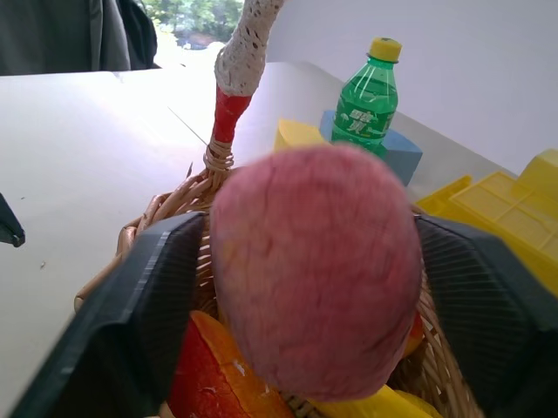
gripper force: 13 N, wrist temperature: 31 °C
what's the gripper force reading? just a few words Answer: 13 N
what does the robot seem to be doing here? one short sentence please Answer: it seems to be moving a pinkish-red peach into or out of a wicker basket.
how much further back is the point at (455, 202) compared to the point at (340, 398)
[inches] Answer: About 8.1 inches further away.
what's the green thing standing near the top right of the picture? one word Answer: bottle
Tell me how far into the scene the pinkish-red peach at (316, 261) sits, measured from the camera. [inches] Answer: 3.2 inches or so.
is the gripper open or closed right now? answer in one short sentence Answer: it's partly open, with its jaws around a round pinkish object.
